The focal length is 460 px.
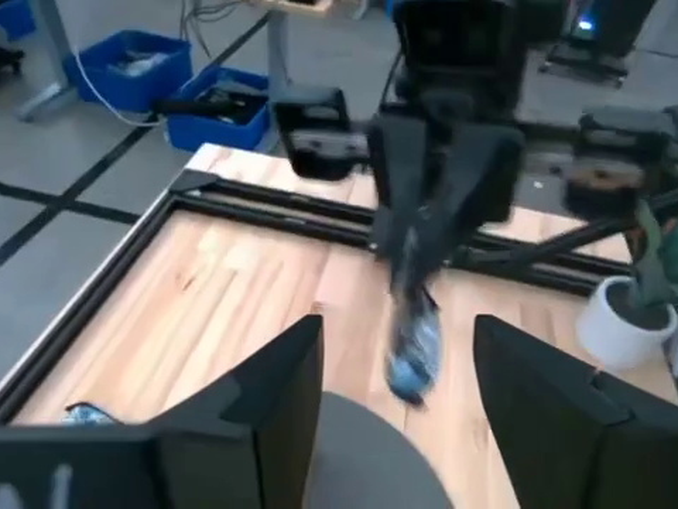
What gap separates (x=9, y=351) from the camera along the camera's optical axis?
1.45 m

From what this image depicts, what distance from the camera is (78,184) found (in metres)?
2.06

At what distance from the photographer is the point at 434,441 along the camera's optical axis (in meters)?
0.48

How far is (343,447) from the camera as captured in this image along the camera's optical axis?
468mm

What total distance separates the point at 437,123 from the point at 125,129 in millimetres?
2546

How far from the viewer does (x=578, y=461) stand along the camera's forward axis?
6.3 cm

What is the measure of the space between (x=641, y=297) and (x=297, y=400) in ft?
1.90

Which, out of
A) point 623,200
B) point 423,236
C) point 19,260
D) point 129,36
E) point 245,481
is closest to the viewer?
point 245,481

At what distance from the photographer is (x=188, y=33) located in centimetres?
306.7

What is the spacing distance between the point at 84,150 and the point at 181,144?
1.489 ft

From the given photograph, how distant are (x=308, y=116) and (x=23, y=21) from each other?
355.7cm

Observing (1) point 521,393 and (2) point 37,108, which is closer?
(1) point 521,393

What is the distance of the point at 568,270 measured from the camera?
668 millimetres

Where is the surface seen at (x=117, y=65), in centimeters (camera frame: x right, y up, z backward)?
(-122.3, 104.6, -258.2)

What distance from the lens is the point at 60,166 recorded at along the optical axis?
7.012 feet

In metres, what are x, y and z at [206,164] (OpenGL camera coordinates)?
(-0.222, 0.151, -0.784)

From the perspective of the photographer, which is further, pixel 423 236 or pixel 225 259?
pixel 225 259

